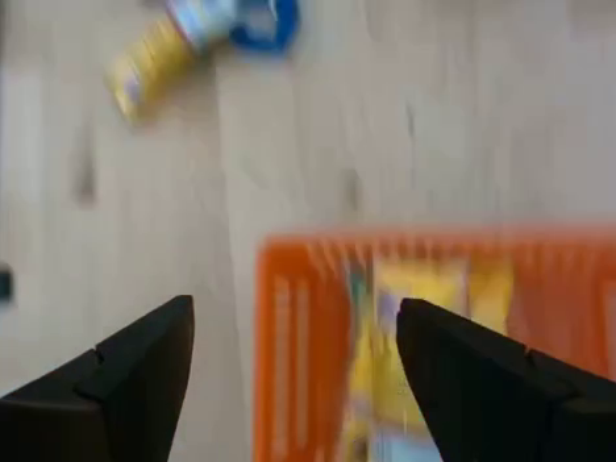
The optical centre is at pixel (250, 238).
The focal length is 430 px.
In cm, how far is the yellow coil from the fingertips along x, y and z, given camera axes x forward, y left, z up? Positive values mean it lies in that axis's positive direction from the fingertips.
(15.0, 6.6, 13.0)
